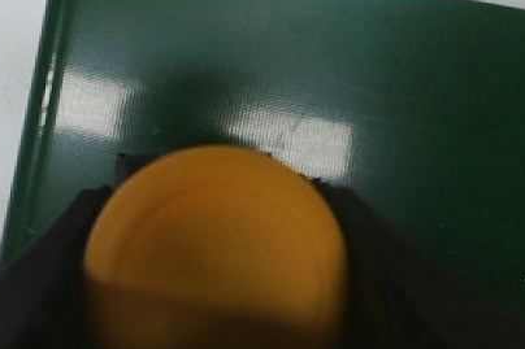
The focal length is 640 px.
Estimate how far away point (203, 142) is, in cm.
20.3
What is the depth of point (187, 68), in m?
0.204
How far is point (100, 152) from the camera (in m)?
0.203
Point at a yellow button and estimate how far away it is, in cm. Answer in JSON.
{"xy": [215, 262], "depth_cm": 9.5}
